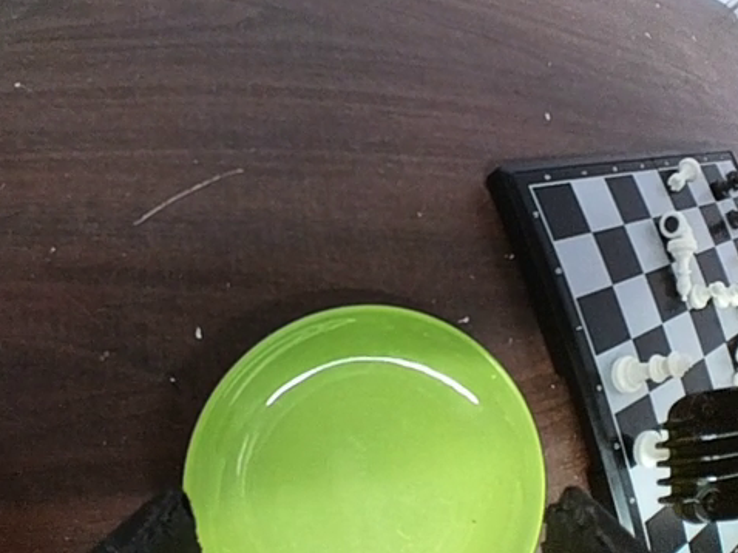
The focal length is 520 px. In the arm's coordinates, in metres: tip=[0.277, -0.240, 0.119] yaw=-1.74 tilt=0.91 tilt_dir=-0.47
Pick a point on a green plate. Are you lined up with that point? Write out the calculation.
Green plate: pixel (365, 467)
Spot straight below the gripper: (276, 493)
Error right in the image ≈ 0.037 m
Error up in the image ≈ 0.011 m
Image right, in the arm's axes = (cos(yaw), sin(yaw)) = (cos(-1.74), sin(-1.74)) = (-0.168, -0.986)
Image up, in the arm's axes = (-sin(yaw), cos(yaw)) = (0.986, -0.168)
Move = error right × image right + error up × image up = 0.037 × (-0.168, -0.986) + 0.011 × (0.986, -0.168) = (0.005, -0.038) m
Goal = tip + move = (0.277, -0.240) + (0.005, -0.038) = (0.282, -0.278) m
Length of the move = √(0.005² + (-0.038)²) = 0.038 m
Lined up (within 0.02 m)? 0.038 ≥ 0.02, so no
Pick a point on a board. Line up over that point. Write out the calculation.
Board: pixel (578, 220)
Spot straight below the gripper: (276, 493)
Error right in the image ≈ 0.153 m
Error up in the image ≈ 0.138 m
Image right, in the arm's axes = (cos(yaw), sin(yaw)) = (cos(-1.74), sin(-1.74)) = (-0.168, -0.986)
Image up, in the arm's axes = (-sin(yaw), cos(yaw)) = (0.986, -0.168)
Move = error right × image right + error up × image up = 0.153 × (-0.168, -0.986) + 0.138 × (0.986, -0.168) = (0.110, -0.174) m
Goal = tip + move = (0.277, -0.240) + (0.110, -0.174) = (0.387, -0.414) m
Length of the move = √(0.110² + (-0.174)²) = 0.206 m
Lined up before the move (within 0.02 m)? 0.206 ≥ 0.02, so no
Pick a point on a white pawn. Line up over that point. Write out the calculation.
White pawn: pixel (687, 172)
Spot straight below the gripper: (276, 493)
Error right in the image ≈ 0.264 m
Error up in the image ≈ 0.192 m
Image right, in the arm's axes = (cos(yaw), sin(yaw)) = (cos(-1.74), sin(-1.74)) = (-0.168, -0.986)
Image up, in the arm's axes = (-sin(yaw), cos(yaw)) = (0.986, -0.168)
Move = error right × image right + error up × image up = 0.264 × (-0.168, -0.986) + 0.192 × (0.986, -0.168) = (0.145, -0.293) m
Goal = tip + move = (0.277, -0.240) + (0.145, -0.293) = (0.422, -0.533) m
Length of the move = √(0.145² + (-0.293)²) = 0.327 m
Lined up before the move (within 0.02 m)? 0.327 ≥ 0.02, so no
